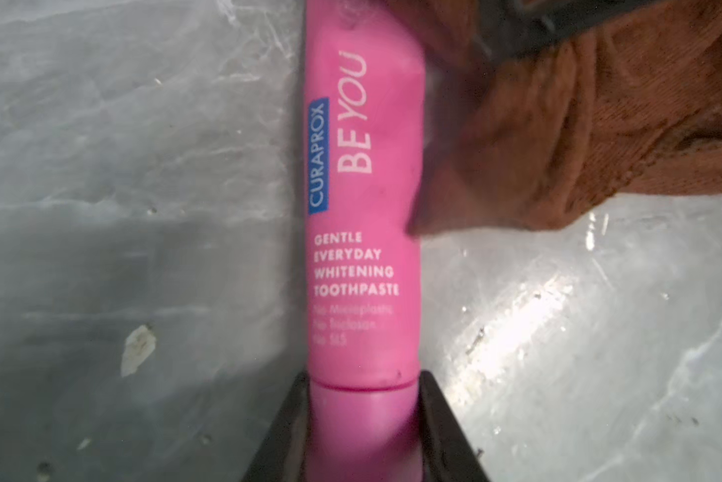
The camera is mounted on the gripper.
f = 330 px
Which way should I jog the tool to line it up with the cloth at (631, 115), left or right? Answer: For the cloth at (631, 115), it's right.
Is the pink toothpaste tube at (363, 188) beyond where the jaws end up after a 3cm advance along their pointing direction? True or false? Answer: False
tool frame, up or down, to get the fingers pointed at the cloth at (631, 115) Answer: Move the gripper up.
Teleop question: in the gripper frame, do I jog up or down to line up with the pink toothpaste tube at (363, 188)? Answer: It's up in the gripper's frame.
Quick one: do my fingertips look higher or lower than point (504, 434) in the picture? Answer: In the picture, the fingertips appear higher than point (504, 434).
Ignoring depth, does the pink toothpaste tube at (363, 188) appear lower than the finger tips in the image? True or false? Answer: False.
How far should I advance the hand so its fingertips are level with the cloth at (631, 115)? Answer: About 4.8cm along the axis.
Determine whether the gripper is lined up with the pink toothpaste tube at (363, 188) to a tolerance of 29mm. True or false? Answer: False
